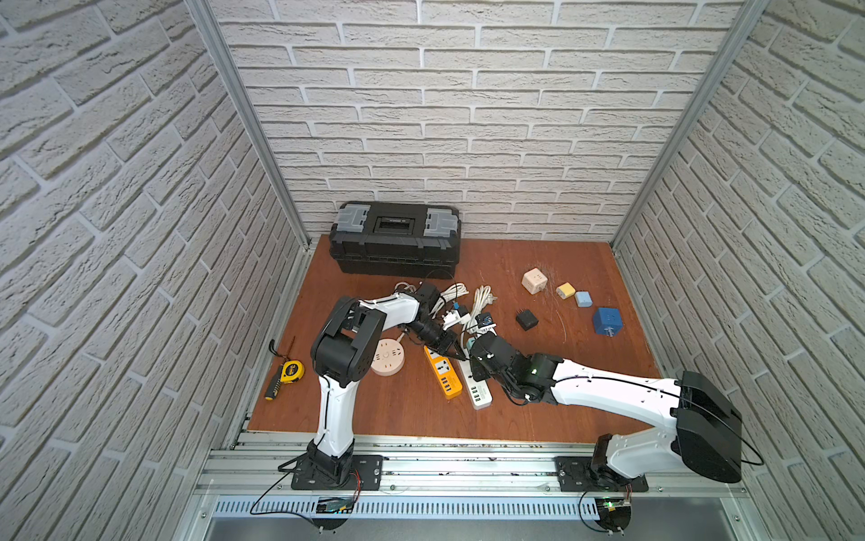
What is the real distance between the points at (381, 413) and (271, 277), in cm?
56.4
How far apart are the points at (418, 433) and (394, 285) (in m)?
0.456
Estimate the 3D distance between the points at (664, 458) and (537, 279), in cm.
60.5
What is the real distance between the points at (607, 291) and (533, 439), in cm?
56.0
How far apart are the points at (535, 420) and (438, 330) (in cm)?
33.9
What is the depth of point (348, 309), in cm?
57.3
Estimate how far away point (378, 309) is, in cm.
60.4
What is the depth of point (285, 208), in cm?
111.1
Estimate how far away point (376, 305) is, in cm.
61.4
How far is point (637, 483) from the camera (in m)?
0.745
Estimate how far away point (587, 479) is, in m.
0.745
